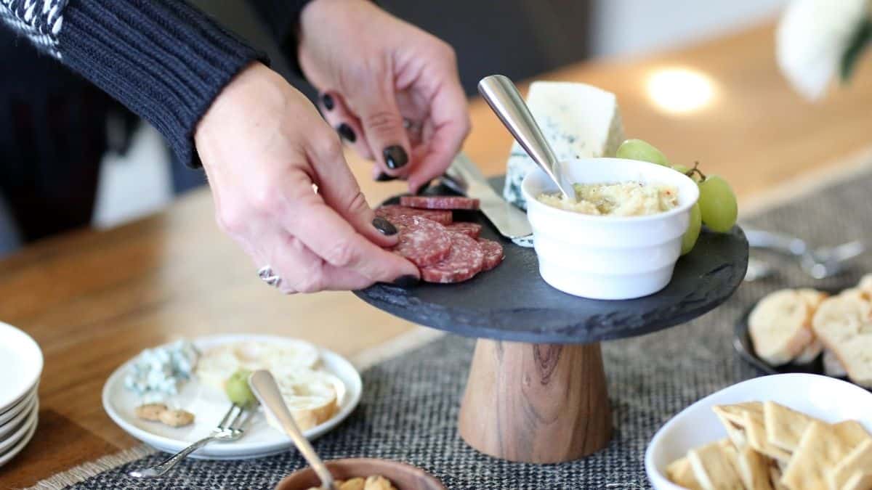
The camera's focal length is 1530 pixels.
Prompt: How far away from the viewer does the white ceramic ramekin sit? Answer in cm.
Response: Roughly 86.4 centimeters

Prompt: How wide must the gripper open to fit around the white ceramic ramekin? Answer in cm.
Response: Roughly 8.9 centimeters

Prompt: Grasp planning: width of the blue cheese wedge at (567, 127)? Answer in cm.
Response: Roughly 6.1 centimeters

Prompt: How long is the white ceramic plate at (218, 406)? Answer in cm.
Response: Roughly 16.2 centimeters

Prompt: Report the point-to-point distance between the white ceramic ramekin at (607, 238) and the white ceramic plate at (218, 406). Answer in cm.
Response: Roughly 30.5 centimeters

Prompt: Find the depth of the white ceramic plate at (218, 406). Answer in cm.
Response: Roughly 101.5 centimeters

